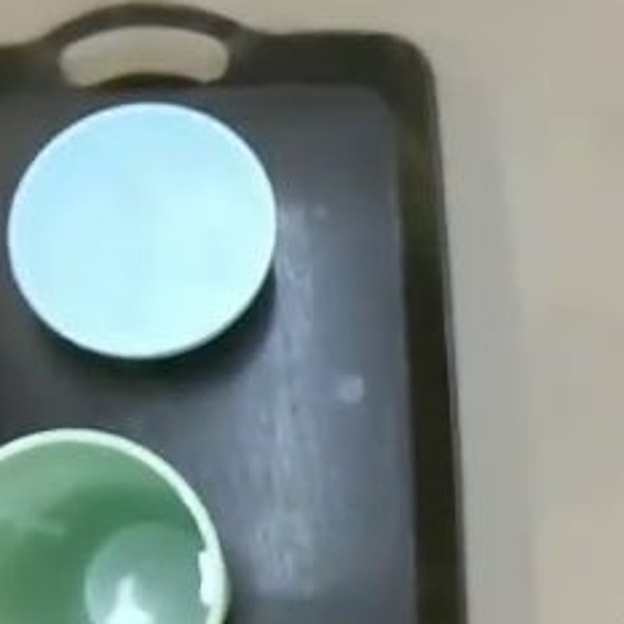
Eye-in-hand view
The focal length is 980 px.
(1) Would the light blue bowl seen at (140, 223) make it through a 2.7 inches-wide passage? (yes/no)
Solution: No
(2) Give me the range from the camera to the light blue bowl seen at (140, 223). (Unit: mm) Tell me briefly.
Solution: The light blue bowl seen at (140, 223) has a depth from the camera of 406 millimeters.
